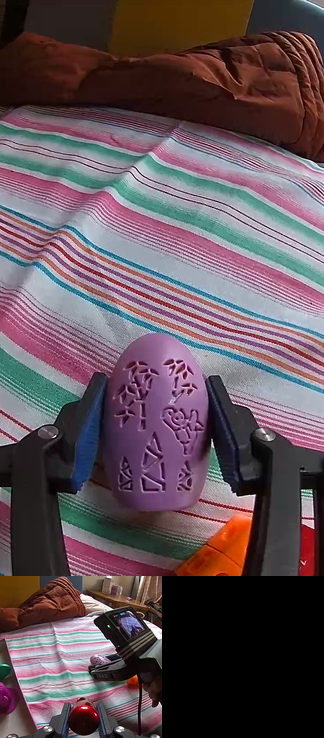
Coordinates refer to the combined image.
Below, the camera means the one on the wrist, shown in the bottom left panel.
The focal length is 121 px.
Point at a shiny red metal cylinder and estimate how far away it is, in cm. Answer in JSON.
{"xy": [84, 723], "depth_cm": 9.1}
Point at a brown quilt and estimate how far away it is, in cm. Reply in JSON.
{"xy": [45, 606], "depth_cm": 39.3}
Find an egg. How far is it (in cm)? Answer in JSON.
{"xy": [99, 660], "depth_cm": 27.2}
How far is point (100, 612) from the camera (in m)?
0.56
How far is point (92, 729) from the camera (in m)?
0.09
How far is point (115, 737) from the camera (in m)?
0.07
